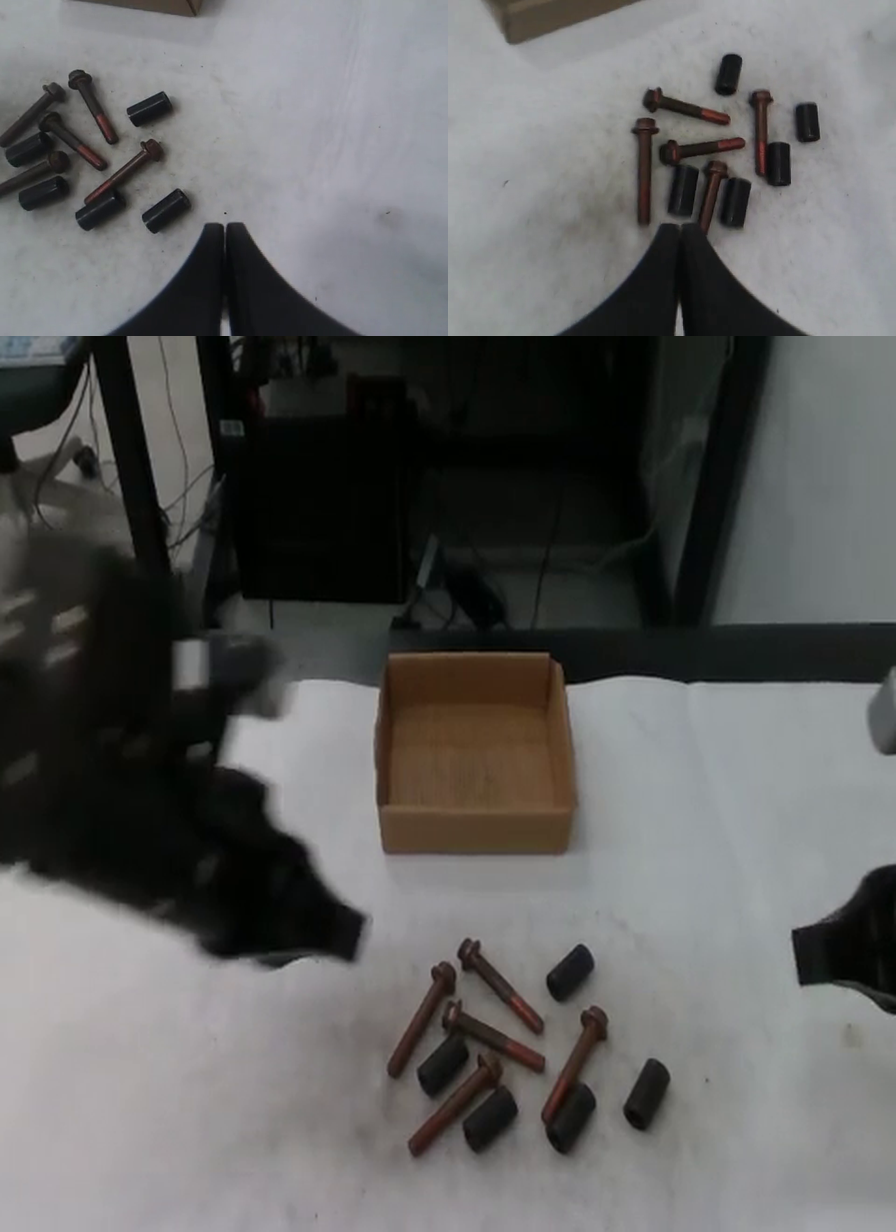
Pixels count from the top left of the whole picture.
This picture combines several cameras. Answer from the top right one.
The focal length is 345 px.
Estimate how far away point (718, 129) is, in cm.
27.0
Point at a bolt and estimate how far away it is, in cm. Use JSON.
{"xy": [710, 197], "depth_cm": 24.2}
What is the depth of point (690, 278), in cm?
8.5
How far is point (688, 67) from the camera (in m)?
0.274
